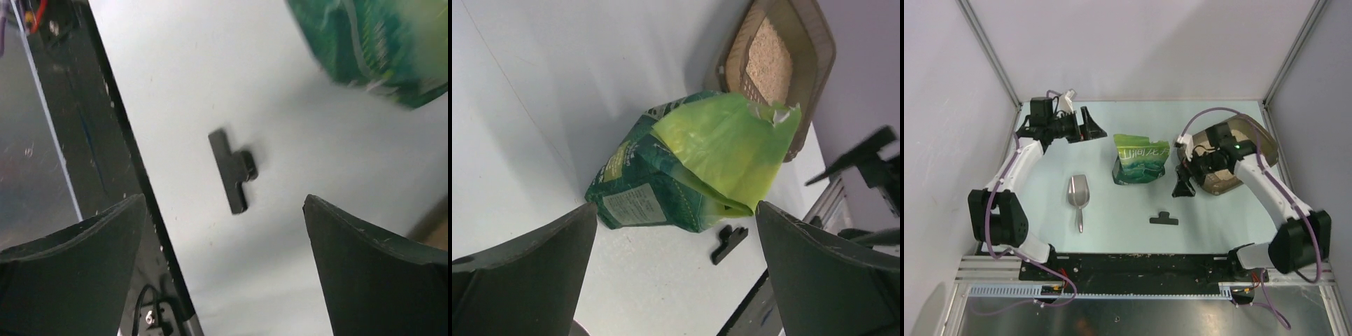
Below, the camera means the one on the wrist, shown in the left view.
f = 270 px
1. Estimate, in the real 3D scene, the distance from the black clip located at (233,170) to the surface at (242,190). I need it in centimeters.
About 2.7 cm.
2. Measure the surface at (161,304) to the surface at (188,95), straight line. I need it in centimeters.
About 27.8 cm.
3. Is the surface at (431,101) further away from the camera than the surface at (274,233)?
Nope.
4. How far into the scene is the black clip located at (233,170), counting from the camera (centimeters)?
About 31.4 cm.
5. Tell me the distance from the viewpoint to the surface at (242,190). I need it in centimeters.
About 32.0 cm.
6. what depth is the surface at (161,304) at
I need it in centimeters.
About 36.5 cm.
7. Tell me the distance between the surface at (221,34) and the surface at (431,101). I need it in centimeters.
About 23.2 cm.
